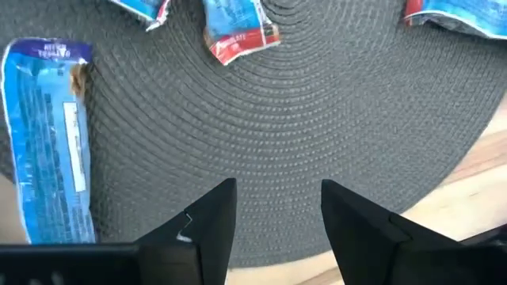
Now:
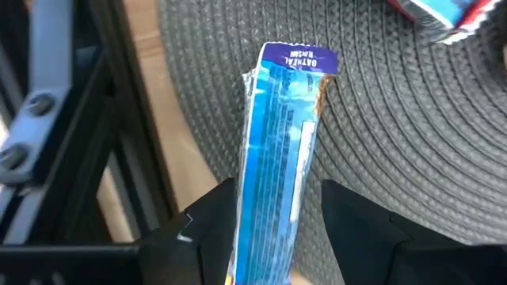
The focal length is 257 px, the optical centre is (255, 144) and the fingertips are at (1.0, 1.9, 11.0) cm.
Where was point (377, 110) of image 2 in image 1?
[138, 89]
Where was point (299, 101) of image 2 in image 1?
[51, 85]
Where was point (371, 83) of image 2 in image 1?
[127, 67]
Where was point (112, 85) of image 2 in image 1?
out of view
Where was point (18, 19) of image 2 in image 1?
out of view
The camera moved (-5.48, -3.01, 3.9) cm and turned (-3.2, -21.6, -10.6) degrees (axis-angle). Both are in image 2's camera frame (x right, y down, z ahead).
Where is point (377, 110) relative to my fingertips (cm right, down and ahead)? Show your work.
In image 1: (138, 89)
Lens distortion: small
With the camera's turn undone = (138, 89) rotated by (3.2, 21.6, 10.6) degrees = (253, 68)
Shift in x = 253 - 377 = -124 px
Pixels from centre = 253 - 255 = -2 px
Depth = (focal length * move right - pixels from centre * move ahead) / shift = (257 * (-5.48) - (-2) * 3.9) / (-124) = (-1408.36 - (-7.8)) / (-124) = -1400.56 / (-124) = 11.3 cm
Right of the camera = (x - centre x) * depth / focal length = (377 - 255) * 11.3 / 257 = 5.4 cm
Down from the camera = (y - centre y) * depth / focal length = (110 - 144) * 11.3 / 257 = -1.5 cm
Offset = (right, down, depth) - fingertips = (5.4, -1.5, 11.3) - (1.0, 1.9, 11.0) = (4.4, -3.4, 0.3) cm
Would closing now pinch that exact spot? no
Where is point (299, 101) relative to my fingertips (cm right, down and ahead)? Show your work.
In image 1: (51, 85)
Lens distortion: small
With the camera's turn undone = (51, 85) rotated by (3.2, 21.6, 10.6) degrees = (187, 59)
Shift in x = 187 - 299 = -112 px
Pixels from centre = 187 - 255 = -68 px
Depth = (focal length * move right - pixels from centre * move ahead) / shift = (257 * (-5.48) - (-68) * 3.9) / (-112) = (-1408.36 - (-265.2)) / (-112) = -1143.16 / (-112) = 10.2 cm
Right of the camera = (x - centre x) * depth / focal length = (299 - 255) * 10.2 / 257 = 1.7 cm
Down from the camera = (y - centre y) * depth / focal length = (101 - 144) * 10.2 / 257 = -1.7 cm
Offset = (right, down, depth) - fingertips = (1.7, -1.7, 10.2) - (1.0, 1.9, 11.0) = (0.7, -3.6, -0.8) cm
Would closing now pinch that exact spot? no
